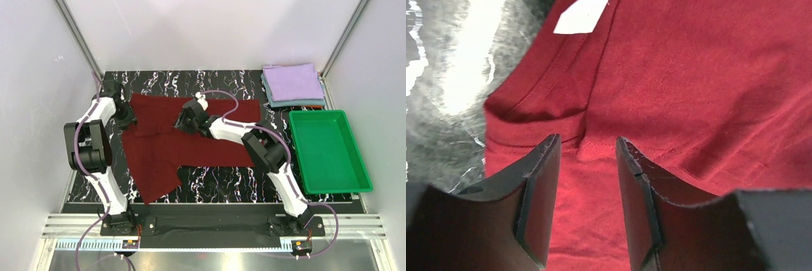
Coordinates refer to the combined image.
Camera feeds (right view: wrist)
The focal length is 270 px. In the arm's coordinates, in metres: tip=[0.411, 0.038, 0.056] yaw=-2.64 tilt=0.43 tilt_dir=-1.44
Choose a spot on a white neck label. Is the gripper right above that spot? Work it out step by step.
White neck label: pixel (586, 8)
Going straight down, the gripper lands at: (580, 111)
Error right in the picture ≈ 0.003 m
Error up in the picture ≈ 0.067 m
Picture right, in the arm's axes = (cos(yaw), sin(yaw)) = (cos(-2.64), sin(-2.64)) = (-0.877, -0.481)
Picture up, in the arm's axes = (-sin(yaw), cos(yaw)) = (0.481, -0.877)
Move = error right · picture right + error up · picture up = 0.003 · (-0.877, -0.481) + 0.067 · (0.481, -0.877) = (0.030, -0.060) m
Target = tip + move = (0.411, 0.038) + (0.030, -0.060) = (0.441, -0.022) m
Length of the move = √(0.030² + (-0.060)²) = 0.067 m
Lined up (within 0.02 m)? 0.067 ≥ 0.02, so no
